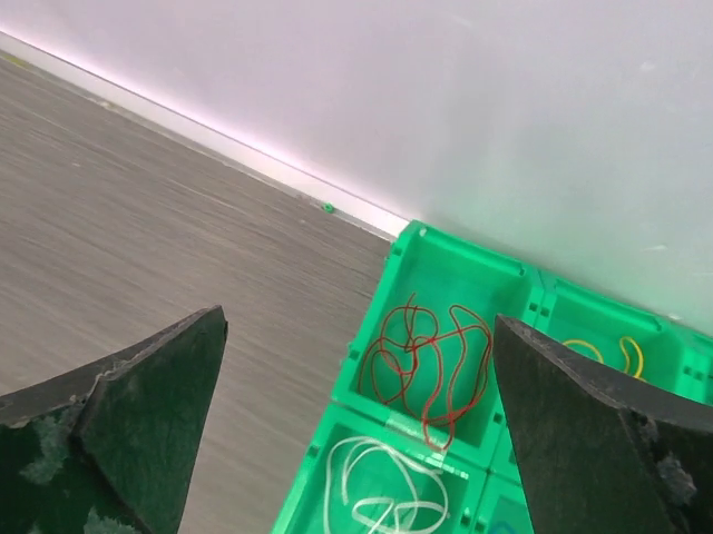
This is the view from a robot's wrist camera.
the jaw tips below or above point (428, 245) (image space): below
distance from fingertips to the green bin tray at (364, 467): 11 inches
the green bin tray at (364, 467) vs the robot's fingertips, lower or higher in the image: lower
